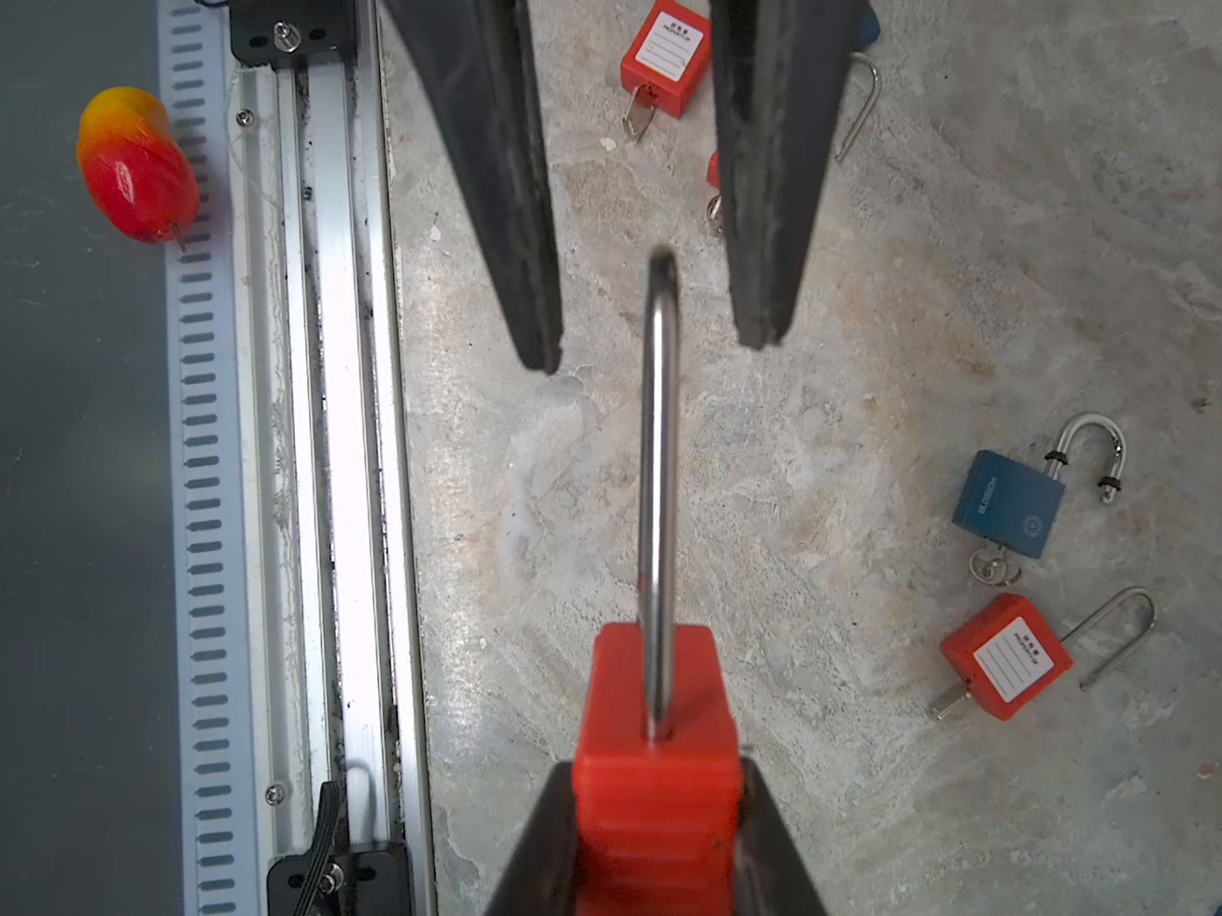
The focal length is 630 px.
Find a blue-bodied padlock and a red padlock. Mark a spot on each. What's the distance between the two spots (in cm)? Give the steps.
Blue-bodied padlock: pixel (1008, 504), depth ~ 32.3 cm
Red padlock: pixel (666, 61), depth ~ 34.6 cm
Difference in the image plane ~ 28.6 cm
Depth difference = 34.6 - 32.3 = 2.3 cm
Straight-line distance = sqrt(difference in the image plane**2 + depth difference**2) = sqrt(28.6**2 + 2.3**2) = 28.7 cm
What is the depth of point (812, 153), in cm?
6.8
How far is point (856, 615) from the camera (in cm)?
33.7
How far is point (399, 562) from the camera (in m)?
0.348
